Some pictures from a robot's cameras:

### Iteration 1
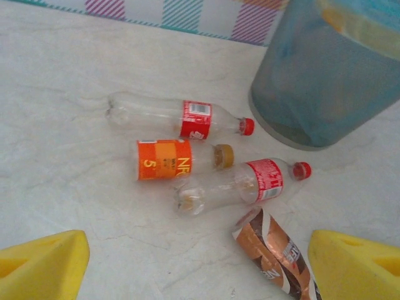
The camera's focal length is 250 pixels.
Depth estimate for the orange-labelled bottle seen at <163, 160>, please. 338 mm.
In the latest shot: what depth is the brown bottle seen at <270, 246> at 308 mm.
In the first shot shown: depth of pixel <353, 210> 426 mm.

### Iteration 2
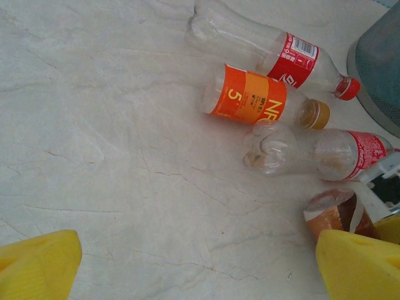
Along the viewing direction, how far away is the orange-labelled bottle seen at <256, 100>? 261 mm.
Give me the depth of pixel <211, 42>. 303 mm.
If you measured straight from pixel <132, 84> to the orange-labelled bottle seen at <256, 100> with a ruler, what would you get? 145 mm.

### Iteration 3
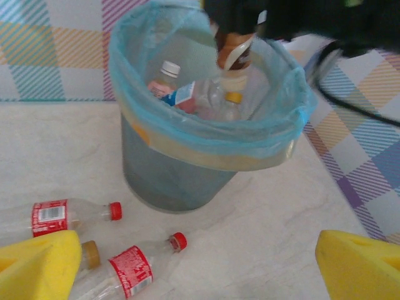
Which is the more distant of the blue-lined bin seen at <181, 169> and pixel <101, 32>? Pixel <101, 32>.
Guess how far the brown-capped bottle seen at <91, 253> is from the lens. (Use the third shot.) 361 mm.

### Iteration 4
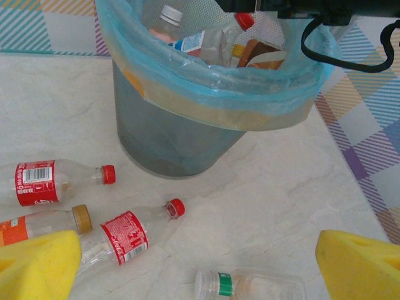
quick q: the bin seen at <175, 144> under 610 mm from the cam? Yes.
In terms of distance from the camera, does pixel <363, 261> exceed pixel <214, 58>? No.
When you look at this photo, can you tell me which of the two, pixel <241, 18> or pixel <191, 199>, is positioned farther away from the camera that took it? Pixel <191, 199>.
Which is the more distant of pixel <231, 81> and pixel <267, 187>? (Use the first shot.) Pixel <231, 81>.
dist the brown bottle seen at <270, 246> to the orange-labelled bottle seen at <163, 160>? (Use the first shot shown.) 177 mm.
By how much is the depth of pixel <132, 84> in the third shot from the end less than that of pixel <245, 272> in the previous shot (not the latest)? 158 mm.
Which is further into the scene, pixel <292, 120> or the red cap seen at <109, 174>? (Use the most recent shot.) The red cap seen at <109, 174>.
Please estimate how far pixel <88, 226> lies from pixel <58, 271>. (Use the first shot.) 282 mm.
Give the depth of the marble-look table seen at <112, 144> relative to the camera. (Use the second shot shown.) 264 mm.
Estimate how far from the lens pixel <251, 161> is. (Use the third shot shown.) 272 mm.
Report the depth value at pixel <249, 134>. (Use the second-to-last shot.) 251 mm.
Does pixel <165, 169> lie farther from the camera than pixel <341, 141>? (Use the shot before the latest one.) No.
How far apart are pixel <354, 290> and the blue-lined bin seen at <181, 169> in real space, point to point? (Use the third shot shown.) 268 mm.
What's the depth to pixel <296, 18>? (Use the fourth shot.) 235 mm.
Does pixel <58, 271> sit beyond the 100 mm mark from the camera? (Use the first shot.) No.
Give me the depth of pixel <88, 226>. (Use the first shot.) 329 mm.
